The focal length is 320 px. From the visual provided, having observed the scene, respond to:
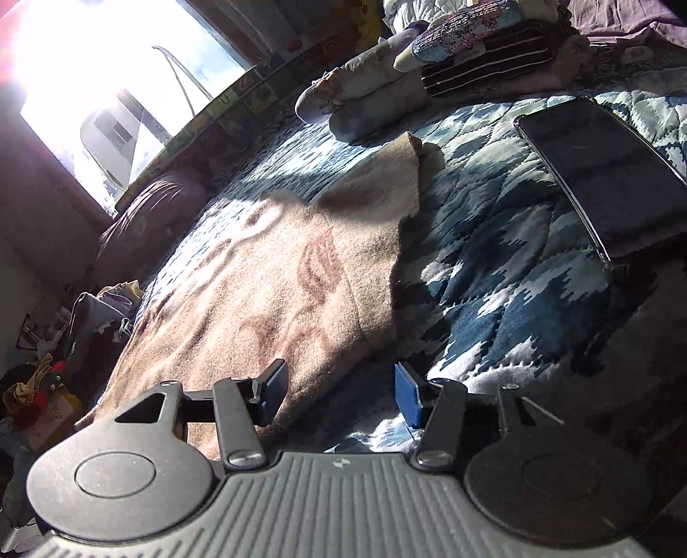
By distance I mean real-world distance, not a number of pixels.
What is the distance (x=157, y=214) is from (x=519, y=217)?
4.772 ft

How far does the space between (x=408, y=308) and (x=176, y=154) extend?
189.0cm

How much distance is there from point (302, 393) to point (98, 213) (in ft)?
7.236

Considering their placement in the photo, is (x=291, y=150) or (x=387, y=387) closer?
(x=387, y=387)

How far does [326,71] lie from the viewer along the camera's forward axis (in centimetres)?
152.3

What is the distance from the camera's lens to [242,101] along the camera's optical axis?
4.970ft

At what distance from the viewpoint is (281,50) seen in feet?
4.527

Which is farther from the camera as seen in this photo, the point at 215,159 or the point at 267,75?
the point at 215,159

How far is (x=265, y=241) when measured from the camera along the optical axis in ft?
1.171

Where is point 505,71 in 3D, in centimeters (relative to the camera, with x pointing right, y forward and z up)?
(16.3, 22.8, 21.4)

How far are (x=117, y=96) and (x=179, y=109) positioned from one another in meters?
0.487

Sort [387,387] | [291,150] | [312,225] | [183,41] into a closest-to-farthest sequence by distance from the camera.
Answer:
[387,387], [312,225], [291,150], [183,41]

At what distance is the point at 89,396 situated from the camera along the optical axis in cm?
56.6

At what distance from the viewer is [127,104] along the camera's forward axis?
138.6 cm

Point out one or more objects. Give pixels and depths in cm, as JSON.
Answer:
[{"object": "small white tag", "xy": [469, 55], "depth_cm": 24.1}, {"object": "dark striped folded cloth", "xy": [493, 64], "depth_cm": 22.9}]

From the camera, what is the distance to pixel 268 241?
351mm

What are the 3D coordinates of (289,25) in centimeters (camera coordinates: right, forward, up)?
(-27.3, 129.9, 145.8)

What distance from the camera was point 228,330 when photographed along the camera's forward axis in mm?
270
